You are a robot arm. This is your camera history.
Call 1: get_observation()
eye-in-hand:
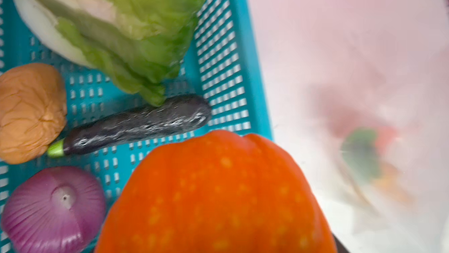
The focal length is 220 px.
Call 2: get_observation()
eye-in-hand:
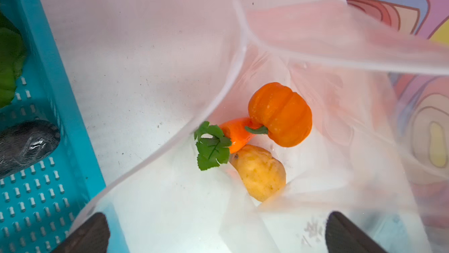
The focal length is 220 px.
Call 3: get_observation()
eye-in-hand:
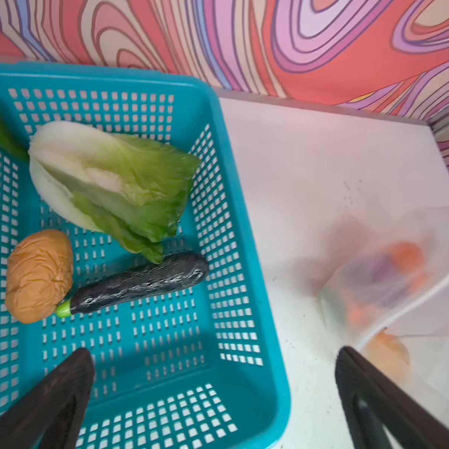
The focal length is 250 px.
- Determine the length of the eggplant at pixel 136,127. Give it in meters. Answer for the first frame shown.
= 0.153
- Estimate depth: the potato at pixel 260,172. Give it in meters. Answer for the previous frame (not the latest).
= 0.284
